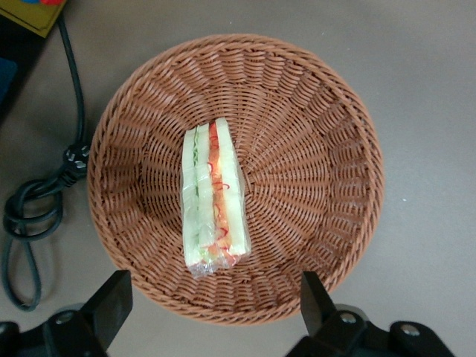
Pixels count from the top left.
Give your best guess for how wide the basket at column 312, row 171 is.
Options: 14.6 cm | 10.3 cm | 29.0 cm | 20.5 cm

29.0 cm

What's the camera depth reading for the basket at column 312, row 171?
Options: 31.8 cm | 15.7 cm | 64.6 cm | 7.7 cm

31.8 cm

